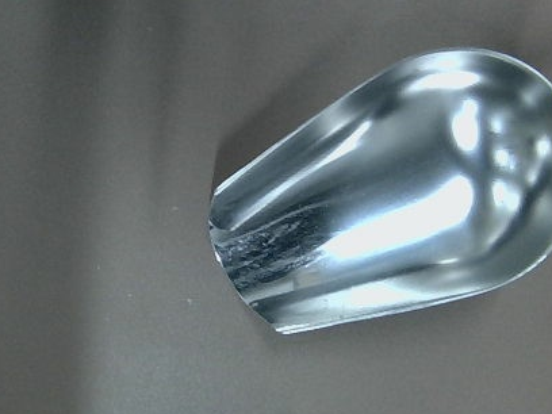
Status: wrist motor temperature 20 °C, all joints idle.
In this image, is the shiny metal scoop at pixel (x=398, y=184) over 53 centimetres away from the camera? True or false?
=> false
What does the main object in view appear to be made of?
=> Shiny metal
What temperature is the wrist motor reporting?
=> 20 °C
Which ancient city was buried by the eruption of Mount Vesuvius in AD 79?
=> The Roman city of Pompeii was buried by that eruption, along with nearby Herculaneum.
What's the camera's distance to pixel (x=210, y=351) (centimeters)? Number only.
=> 28.1
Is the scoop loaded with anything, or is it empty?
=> The scoop looks empty, with only reflections showing inside it.
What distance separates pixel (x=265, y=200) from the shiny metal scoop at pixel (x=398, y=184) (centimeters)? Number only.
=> 5.4
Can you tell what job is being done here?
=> No clear task; a scoop is just lying there
